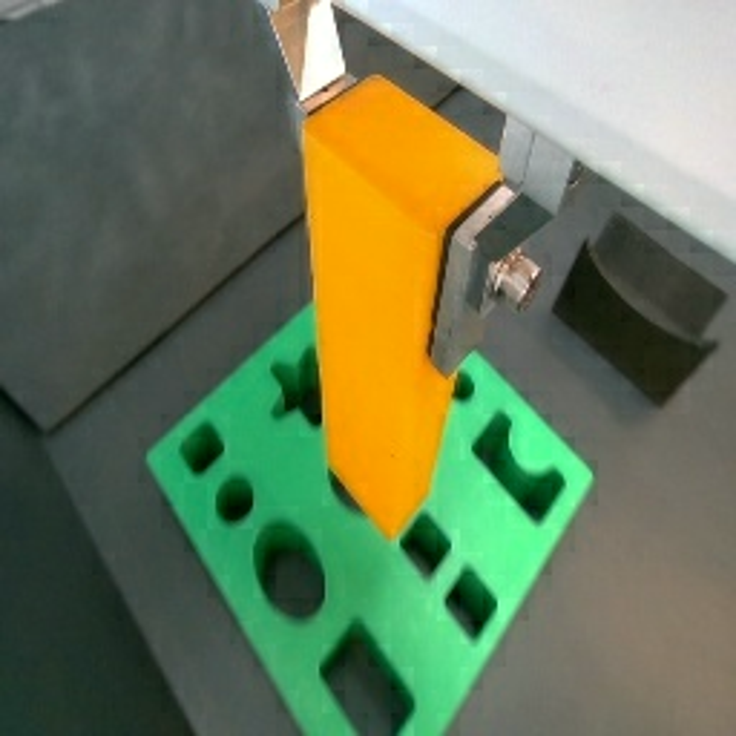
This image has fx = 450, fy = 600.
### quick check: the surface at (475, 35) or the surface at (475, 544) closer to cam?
That's the surface at (475, 35).

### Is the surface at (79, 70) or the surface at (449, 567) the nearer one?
The surface at (449, 567) is nearer.

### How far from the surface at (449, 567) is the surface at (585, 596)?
My estimate is 12.4 cm.

